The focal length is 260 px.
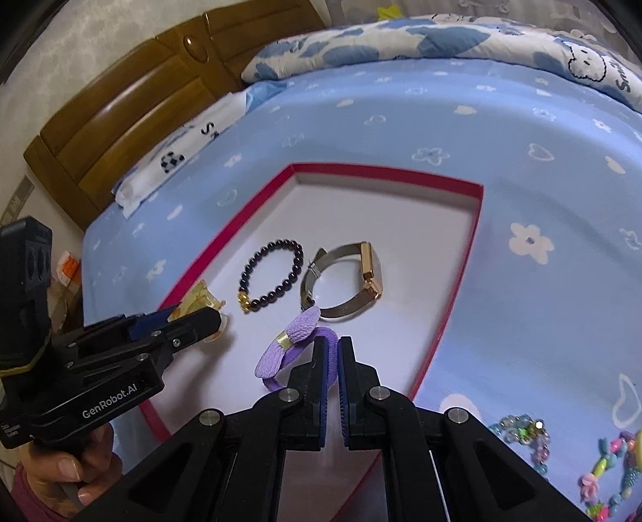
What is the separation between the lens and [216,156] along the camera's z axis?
54.1 cm

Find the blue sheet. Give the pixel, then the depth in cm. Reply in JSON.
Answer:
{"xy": [532, 179], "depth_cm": 18.3}

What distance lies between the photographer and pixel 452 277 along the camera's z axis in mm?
160

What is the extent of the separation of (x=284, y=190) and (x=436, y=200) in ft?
0.55

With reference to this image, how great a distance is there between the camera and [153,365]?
0.09m

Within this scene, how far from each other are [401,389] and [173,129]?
3.974 feet

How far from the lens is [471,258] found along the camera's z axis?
0.17 m

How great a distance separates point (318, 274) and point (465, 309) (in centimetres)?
11.2

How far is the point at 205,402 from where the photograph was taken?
160 millimetres

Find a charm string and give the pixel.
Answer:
[615,475]

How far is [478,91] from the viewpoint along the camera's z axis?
333 mm

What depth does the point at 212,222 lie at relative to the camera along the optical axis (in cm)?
33.3

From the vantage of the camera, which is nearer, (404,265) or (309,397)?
(309,397)

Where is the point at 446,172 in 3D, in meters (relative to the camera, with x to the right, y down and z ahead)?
(0.127, -0.093, 0.230)

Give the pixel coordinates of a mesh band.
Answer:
[371,267]

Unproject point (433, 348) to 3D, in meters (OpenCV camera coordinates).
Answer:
(0.060, 0.046, 0.121)

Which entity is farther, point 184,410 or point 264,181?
point 264,181

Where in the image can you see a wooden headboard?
(128, 112)

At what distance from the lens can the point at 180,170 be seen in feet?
2.01

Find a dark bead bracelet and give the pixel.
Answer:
(297, 258)

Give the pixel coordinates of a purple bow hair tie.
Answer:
[282,346]

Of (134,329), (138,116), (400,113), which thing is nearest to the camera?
(134,329)

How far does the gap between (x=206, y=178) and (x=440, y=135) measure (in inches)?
16.82
